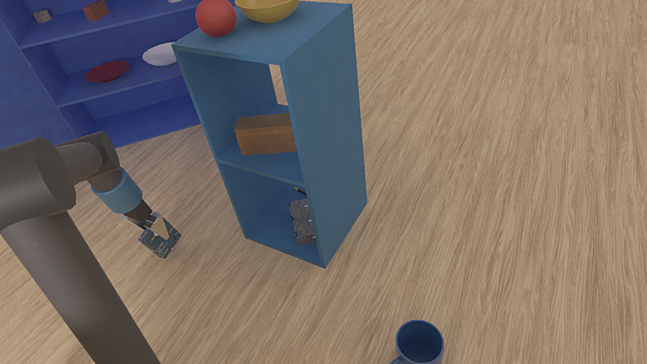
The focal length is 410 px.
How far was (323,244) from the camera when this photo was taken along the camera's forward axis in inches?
37.21

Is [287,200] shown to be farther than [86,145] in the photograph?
Yes

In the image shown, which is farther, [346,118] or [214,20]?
[346,118]

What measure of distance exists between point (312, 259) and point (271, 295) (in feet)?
0.423

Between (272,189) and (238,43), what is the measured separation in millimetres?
500

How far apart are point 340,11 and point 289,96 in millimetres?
210

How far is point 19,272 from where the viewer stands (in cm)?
110.5

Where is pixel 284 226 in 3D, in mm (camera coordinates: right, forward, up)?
(-102, 1096, -117)

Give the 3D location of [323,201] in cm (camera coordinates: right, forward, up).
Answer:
(-0.1, 88.6, -4.2)

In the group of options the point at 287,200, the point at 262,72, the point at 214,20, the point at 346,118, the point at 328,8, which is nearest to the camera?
the point at 214,20

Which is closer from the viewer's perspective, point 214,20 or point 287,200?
point 214,20

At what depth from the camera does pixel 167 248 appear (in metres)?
1.043

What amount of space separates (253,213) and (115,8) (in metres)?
0.884

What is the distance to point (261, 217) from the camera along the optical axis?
1.121m

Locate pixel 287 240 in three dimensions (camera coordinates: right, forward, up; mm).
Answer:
(-93, 1059, -149)

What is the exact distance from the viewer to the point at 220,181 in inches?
50.54

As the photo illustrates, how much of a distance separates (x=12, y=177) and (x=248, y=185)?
66.1cm

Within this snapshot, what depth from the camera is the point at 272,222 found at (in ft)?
3.645

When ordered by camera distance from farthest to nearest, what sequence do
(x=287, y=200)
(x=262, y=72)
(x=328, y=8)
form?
(x=287, y=200), (x=262, y=72), (x=328, y=8)

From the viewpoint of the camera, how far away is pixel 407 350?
0.814m

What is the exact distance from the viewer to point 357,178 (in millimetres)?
1028

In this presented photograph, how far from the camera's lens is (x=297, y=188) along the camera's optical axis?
119.0 centimetres

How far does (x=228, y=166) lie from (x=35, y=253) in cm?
54.4
